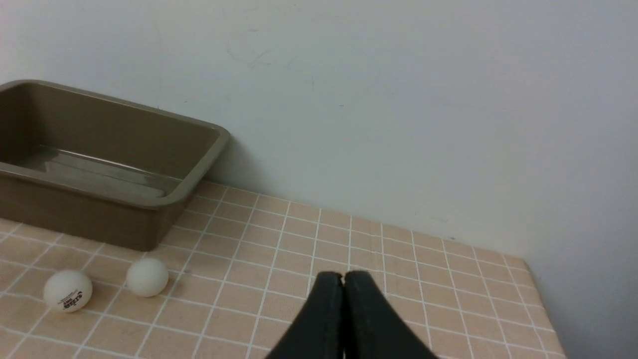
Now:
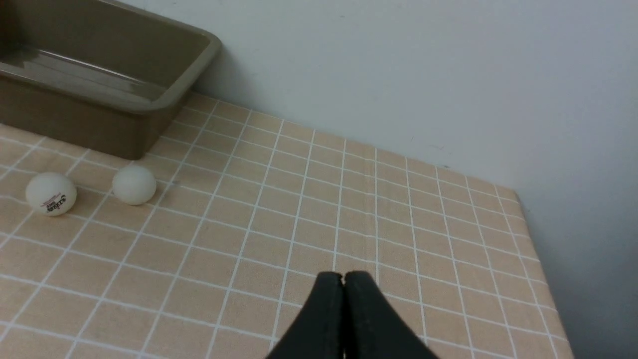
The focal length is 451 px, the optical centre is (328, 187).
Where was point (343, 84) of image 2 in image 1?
[345, 165]
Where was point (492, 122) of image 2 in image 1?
[492, 193]
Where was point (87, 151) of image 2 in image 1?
[102, 245]
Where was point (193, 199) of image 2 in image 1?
[204, 287]
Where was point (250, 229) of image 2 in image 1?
[260, 315]
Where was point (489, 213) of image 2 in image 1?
[499, 283]
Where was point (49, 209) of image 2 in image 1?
[65, 306]
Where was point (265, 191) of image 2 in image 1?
[275, 274]
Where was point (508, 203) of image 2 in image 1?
[517, 272]
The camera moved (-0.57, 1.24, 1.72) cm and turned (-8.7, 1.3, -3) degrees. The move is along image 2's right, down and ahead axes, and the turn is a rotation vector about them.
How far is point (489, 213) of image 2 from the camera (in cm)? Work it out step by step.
Same point in image 1: (499, 283)
Lens distortion: small
With the camera's turn undone = (499, 283) rotated by (8.7, -1.3, 3) degrees = (481, 221)
Disparity in x = 481 - 489 = -8 px, too small to triangulate
Depth by eye ~ 63.2 cm
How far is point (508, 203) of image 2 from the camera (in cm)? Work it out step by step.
Same point in image 1: (517, 272)
Lens distortion: small
With the camera's turn undone = (517, 272) rotated by (8.7, -1.3, 3) degrees = (499, 211)
Disparity in x = 499 - 508 = -9 px, too small to triangulate
Depth by eye ~ 66.5 cm
